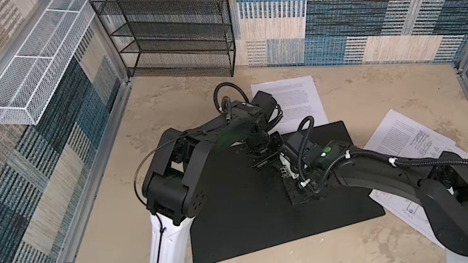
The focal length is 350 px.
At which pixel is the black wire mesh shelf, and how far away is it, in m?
(161, 23), 1.126 m
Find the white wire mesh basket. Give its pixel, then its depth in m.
(25, 91), 0.720 m
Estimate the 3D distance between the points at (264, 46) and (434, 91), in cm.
58.7
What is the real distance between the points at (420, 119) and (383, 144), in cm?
16.5
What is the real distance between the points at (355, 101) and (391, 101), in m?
0.119
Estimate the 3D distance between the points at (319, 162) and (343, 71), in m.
0.603
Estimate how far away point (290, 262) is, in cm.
83.7
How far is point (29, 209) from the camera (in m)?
0.800
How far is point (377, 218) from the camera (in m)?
0.900
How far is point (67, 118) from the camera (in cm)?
94.3
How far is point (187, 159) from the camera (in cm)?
61.2
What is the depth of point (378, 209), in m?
0.911
